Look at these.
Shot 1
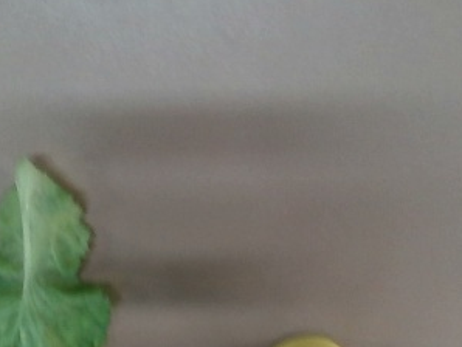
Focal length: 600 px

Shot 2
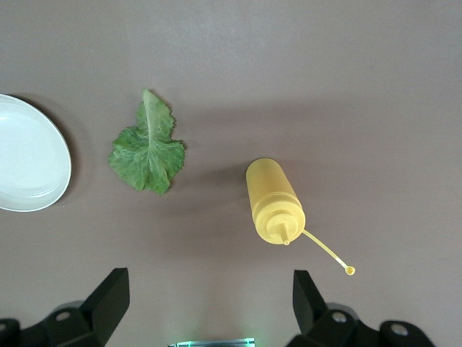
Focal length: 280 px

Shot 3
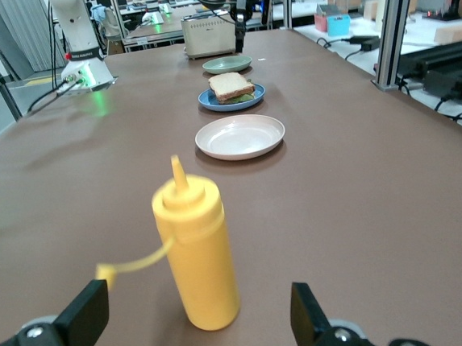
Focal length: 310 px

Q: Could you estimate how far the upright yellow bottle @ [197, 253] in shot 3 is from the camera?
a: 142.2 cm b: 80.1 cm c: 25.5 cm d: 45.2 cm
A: c: 25.5 cm
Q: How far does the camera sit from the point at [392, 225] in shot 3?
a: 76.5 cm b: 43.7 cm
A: b: 43.7 cm
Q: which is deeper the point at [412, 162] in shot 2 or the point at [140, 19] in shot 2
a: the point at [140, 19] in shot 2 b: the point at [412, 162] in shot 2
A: b: the point at [412, 162] in shot 2
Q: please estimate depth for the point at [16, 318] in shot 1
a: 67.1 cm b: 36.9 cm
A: b: 36.9 cm
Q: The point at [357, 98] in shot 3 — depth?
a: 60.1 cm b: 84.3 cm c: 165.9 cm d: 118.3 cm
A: b: 84.3 cm
